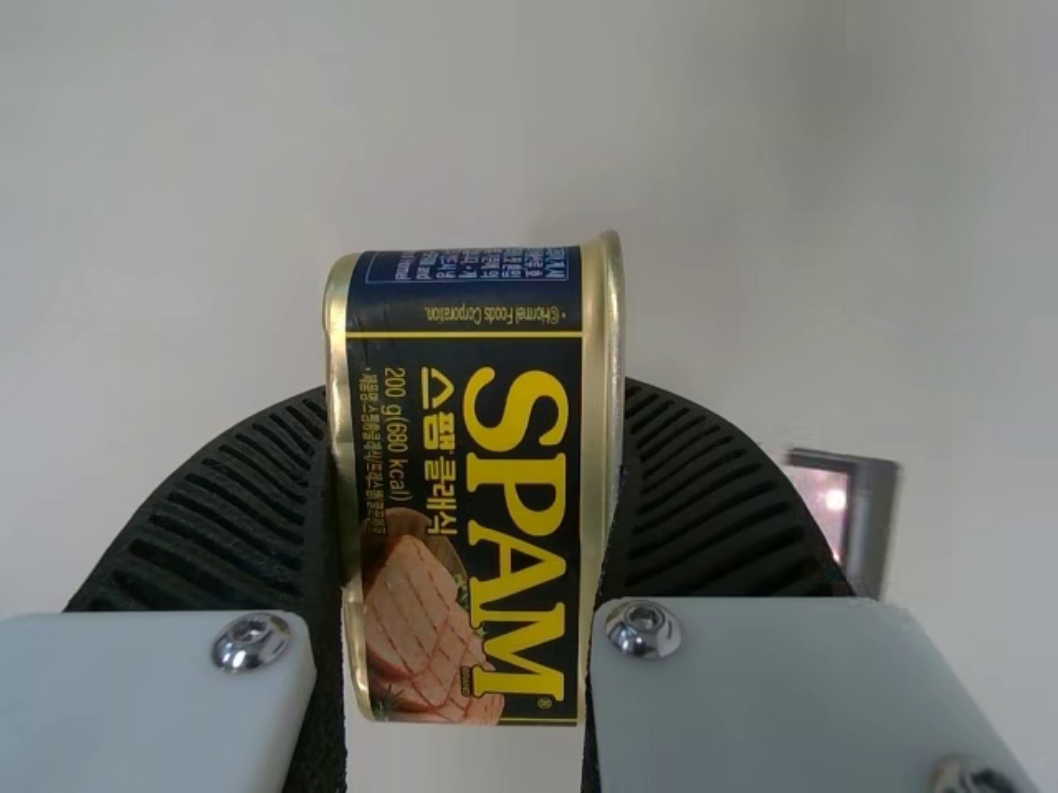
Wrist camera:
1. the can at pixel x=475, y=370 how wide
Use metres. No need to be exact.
About 0.04 m, judging by the image.
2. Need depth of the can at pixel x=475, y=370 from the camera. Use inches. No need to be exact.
Approximately 4 in.
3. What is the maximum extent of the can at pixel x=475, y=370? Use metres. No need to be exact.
My estimate is 0.08 m.
